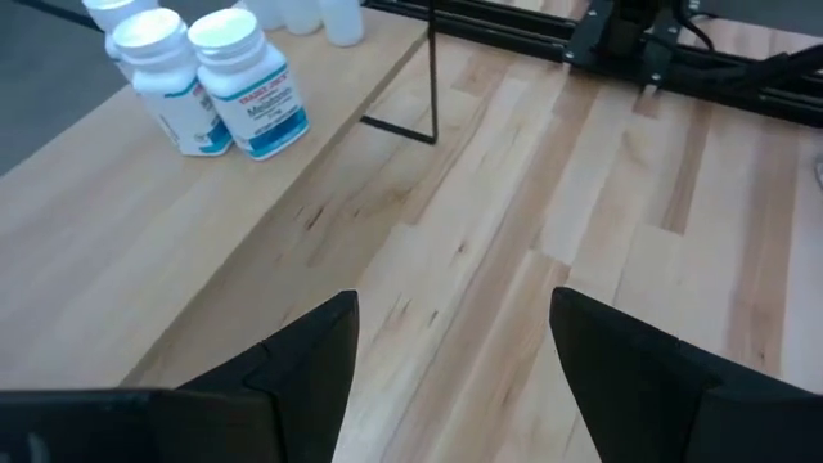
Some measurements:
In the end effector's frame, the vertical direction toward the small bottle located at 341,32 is up.
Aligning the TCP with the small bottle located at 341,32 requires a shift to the left.
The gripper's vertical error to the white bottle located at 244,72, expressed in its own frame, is 6cm up.
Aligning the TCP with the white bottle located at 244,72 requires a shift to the left.
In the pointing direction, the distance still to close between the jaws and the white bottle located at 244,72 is 17cm.
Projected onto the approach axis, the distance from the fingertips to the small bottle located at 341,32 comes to 29cm.
